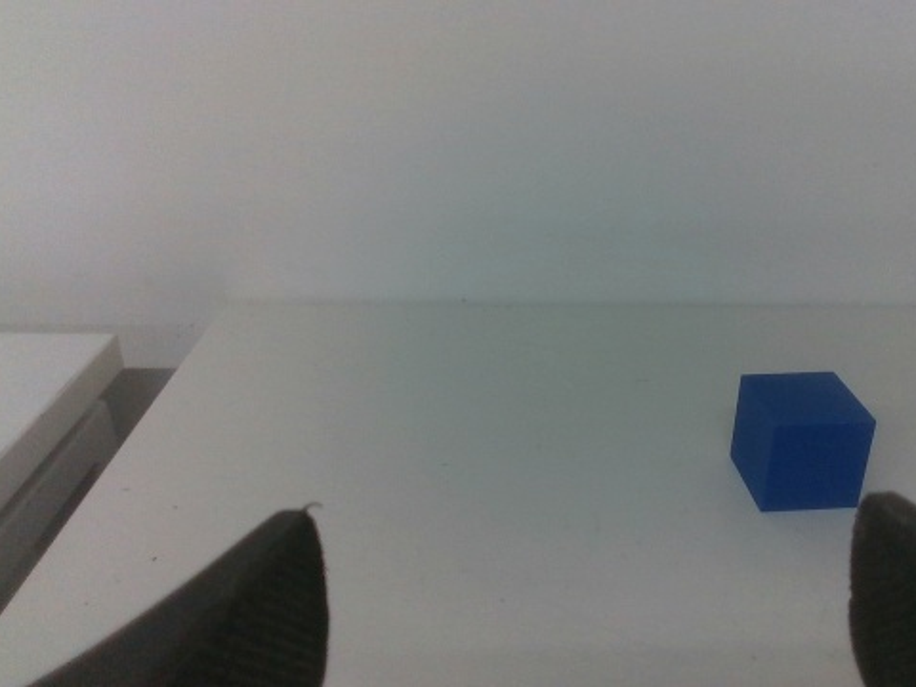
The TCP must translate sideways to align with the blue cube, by 11 cm right.
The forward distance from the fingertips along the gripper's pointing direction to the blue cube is 27 cm.
